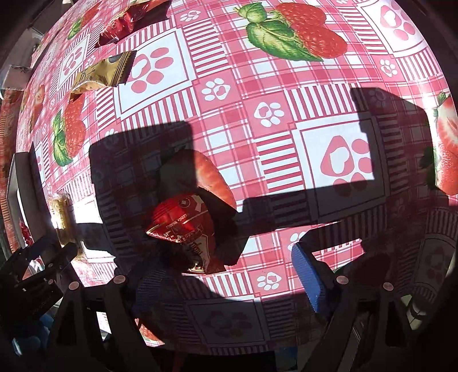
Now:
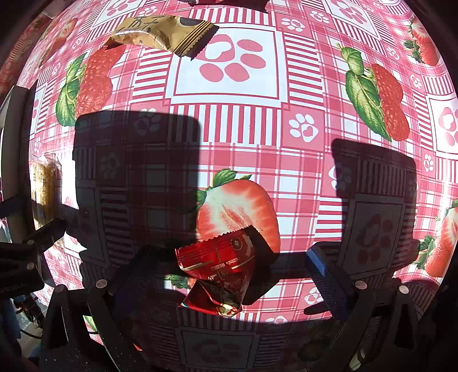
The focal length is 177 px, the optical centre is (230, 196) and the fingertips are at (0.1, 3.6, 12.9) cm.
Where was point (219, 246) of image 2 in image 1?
[169, 207]
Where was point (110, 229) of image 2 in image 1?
[110, 226]
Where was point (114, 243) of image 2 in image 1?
[115, 237]
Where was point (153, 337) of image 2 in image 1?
[170, 319]
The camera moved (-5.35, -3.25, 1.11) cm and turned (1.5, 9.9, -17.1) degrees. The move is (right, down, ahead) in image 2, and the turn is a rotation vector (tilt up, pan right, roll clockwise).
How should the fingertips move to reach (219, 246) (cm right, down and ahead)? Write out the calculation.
Match in image 1: (169, 207)
Lens distortion: small
With the camera's turn undone = (169, 207) rotated by (-1.5, -9.9, 17.1) degrees = (131, 188)
Disparity in x = 131 - 219 = -88 px
Pixels from centre = 131 - 230 = -99 px
Depth = (focal length * move right - pixels from centre * move ahead) / disparity = (177 * (-5.35) - (-99) * 1.11) / (-88) = (-946.95 - (-109.89)) / (-88) = -837.06 / (-88) = 9.5 cm
Right of the camera = (x - centre x) * depth / focal length = (219 - 230) * 9.5 / 177 = -0.6 cm
Down from the camera = (y - centre y) * depth / focal length = (246 - 196) * 9.5 / 177 = 2.7 cm
Offset = (right, down, depth) - fingertips = (-0.6, 2.7, 9.5) - (0.1, 3.6, 12.9) = (-0.7, -0.9, -3.4) cm
Between the fingers? maybe
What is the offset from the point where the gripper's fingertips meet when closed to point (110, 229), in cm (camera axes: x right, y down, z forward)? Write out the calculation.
Match in image 1: (110, 226)
Lens distortion: too large to triangulate
Depth by eye ≈ 11.0 cm
Right of the camera ≈ -9.2 cm
Down from the camera ≈ 2.5 cm
Offset = (right, down, depth) - fingertips = (-9.2, 2.5, 11.0) - (0.1, 3.6, 12.9) = (-9.3, -1.1, -1.9) cm
Between the fingers? no
